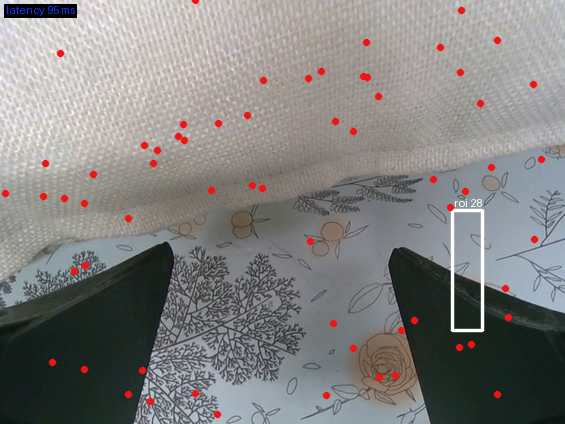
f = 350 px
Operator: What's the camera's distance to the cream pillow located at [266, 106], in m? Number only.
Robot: 0.093
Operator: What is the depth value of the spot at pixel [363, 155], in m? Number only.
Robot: 0.116
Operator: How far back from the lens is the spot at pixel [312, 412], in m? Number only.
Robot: 0.152
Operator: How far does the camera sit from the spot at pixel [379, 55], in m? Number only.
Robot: 0.088
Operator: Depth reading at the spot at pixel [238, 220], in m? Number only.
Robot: 0.184
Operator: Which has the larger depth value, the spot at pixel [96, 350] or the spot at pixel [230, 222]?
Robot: spot at pixel [230, 222]
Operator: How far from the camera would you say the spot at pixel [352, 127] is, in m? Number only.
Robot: 0.105
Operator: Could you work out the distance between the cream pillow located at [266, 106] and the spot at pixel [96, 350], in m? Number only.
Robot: 0.079
